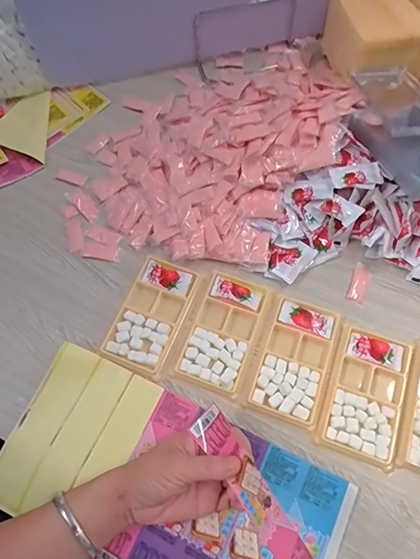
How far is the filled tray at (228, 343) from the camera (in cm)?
45.2
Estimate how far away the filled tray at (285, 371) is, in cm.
43.9
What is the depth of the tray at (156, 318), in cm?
46.4
